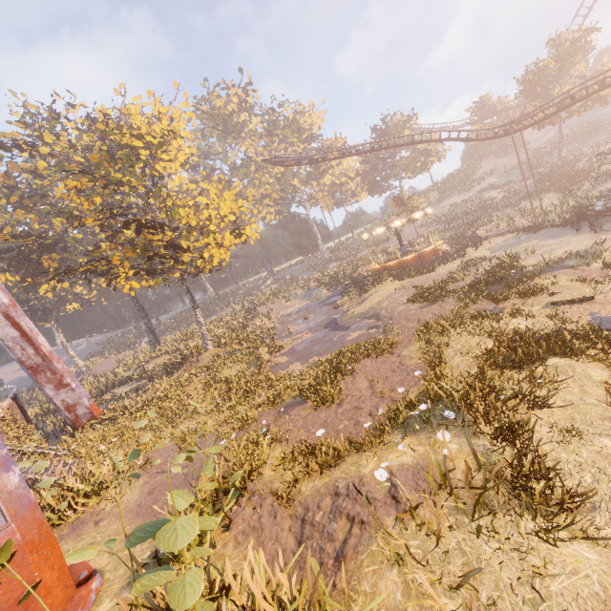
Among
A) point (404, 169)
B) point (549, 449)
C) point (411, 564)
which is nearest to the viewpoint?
point (411, 564)

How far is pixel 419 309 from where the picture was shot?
16.7m

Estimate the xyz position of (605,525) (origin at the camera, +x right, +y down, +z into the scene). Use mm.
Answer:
(4277, 3134, 4352)

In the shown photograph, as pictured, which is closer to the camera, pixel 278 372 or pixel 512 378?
pixel 512 378

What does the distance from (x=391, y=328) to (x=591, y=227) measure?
1413cm

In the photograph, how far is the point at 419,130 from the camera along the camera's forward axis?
67.6 metres

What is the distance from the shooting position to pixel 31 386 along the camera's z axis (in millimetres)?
55281

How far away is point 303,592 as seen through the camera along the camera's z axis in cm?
417

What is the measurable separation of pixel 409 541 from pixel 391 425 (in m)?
3.15

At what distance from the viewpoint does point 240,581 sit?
463 cm

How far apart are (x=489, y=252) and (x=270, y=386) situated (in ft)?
67.8

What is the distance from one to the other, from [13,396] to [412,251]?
34.9 meters

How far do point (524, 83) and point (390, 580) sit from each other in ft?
189

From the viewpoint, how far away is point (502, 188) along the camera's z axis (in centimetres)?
5028

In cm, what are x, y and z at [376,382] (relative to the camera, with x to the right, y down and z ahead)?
(249, 269, 1071)

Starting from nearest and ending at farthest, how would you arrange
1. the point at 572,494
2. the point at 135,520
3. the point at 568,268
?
the point at 572,494
the point at 135,520
the point at 568,268

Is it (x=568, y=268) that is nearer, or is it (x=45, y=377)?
(x=568, y=268)

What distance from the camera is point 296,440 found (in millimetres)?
8883

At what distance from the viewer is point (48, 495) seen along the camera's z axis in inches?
358

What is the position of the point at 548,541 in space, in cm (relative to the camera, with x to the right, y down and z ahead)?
(317, 308, 399)

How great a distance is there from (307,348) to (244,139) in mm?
55653

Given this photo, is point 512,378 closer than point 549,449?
No

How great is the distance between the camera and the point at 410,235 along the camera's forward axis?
53.1m
